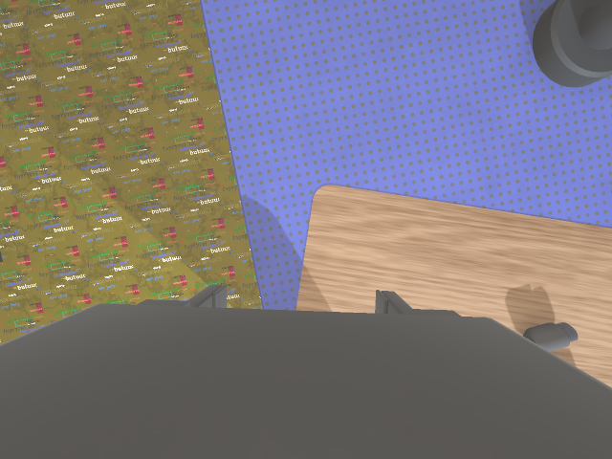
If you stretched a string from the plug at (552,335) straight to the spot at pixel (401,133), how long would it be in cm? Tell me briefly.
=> Around 24.6 cm, point to point.
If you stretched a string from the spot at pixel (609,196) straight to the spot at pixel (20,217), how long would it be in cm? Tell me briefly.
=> Around 165.6 cm, point to point.
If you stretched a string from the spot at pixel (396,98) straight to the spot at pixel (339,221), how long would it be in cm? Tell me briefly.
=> Around 13.6 cm, point to point.
